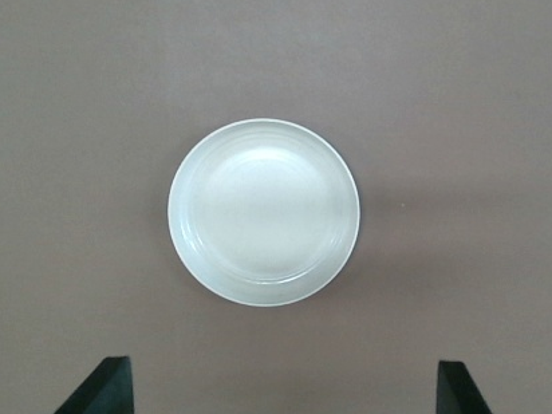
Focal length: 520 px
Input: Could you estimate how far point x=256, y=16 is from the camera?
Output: I'd estimate 52.7 cm.
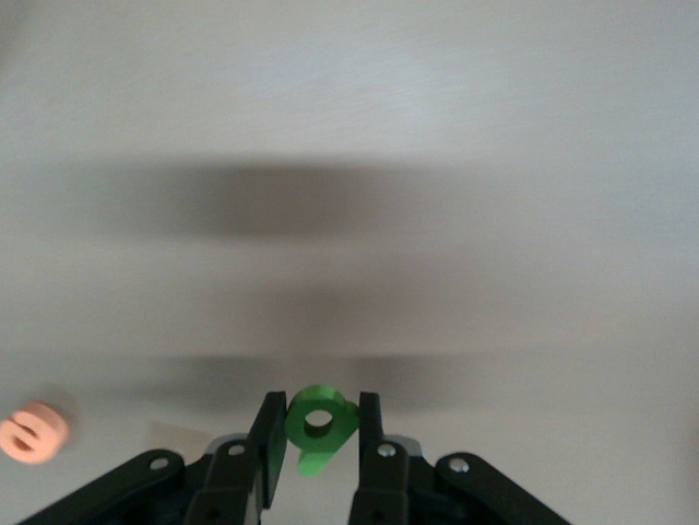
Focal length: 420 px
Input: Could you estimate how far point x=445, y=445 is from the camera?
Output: I'd estimate 20.4 cm.
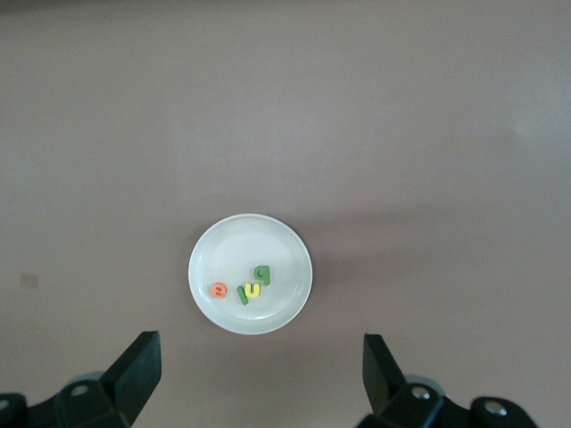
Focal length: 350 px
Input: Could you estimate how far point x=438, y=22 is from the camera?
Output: I'd estimate 52.6 cm.
